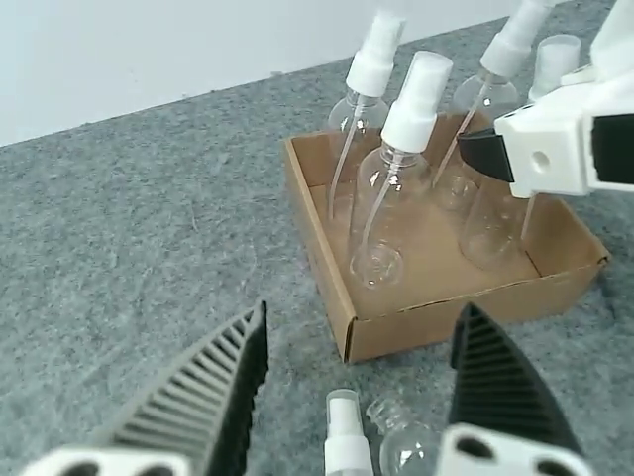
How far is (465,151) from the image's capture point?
0.271 metres

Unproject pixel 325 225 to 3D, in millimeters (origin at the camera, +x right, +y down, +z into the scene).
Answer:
(8, -14, 384)

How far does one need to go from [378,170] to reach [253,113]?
0.977 ft

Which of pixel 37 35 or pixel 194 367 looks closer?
pixel 194 367

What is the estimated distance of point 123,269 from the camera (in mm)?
363

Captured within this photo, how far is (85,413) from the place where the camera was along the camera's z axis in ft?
0.933

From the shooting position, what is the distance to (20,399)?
0.958 feet

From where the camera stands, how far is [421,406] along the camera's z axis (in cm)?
27.6

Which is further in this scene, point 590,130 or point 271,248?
point 271,248

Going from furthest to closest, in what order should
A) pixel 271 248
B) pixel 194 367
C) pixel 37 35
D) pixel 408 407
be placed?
pixel 37 35 > pixel 271 248 > pixel 408 407 > pixel 194 367

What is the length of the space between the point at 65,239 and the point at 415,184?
0.997ft

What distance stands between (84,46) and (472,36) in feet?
1.606

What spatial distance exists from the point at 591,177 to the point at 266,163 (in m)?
0.312

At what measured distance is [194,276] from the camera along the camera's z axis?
0.354 m

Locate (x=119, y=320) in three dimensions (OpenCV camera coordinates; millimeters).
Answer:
(-144, 58, 329)

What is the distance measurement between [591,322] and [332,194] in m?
0.211

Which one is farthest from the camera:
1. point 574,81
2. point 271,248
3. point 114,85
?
point 114,85

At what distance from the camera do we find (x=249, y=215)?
1.310 feet

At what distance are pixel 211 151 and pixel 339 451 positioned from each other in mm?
335

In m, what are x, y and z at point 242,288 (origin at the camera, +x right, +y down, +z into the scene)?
(-0.057, 0.036, 0.344)

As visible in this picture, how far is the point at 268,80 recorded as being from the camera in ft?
1.874

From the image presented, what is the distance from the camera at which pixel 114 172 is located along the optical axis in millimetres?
453

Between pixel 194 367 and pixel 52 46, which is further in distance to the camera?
pixel 52 46
